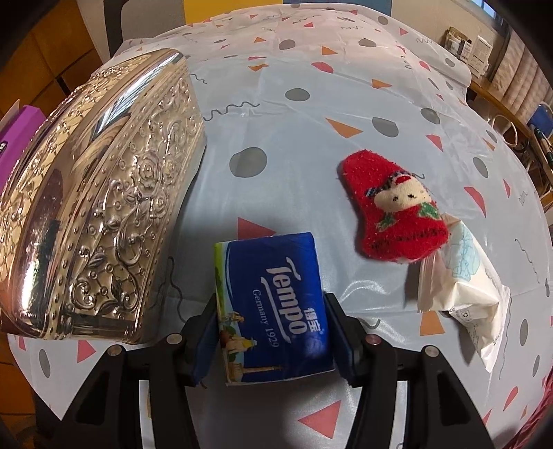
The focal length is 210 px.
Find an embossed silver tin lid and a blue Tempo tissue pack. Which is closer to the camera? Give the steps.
Embossed silver tin lid: pixel (100, 194), depth ≈ 6.2 cm
Blue Tempo tissue pack: pixel (276, 310), depth ≈ 8.8 cm
Depths: 6.2 < 8.8
Closer to the camera: embossed silver tin lid
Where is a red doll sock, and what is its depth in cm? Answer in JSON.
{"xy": [394, 210], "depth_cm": 10.9}
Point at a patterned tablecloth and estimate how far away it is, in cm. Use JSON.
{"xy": [311, 103], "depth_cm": 19.0}
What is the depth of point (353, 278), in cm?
12.5
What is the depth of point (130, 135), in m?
0.07
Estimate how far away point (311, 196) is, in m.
0.15
